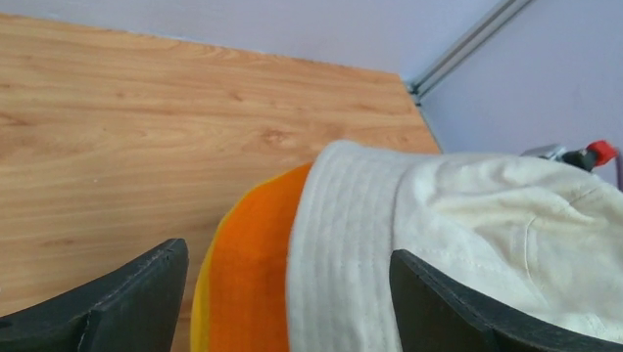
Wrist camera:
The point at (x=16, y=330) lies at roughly 63 millimeters from the camera.
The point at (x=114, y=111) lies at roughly 437 millimeters from the camera.
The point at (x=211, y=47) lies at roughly 576 millimeters from the camera.
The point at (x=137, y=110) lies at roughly 454 millimeters from the camera.
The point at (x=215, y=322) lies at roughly 236 millimeters from the camera.
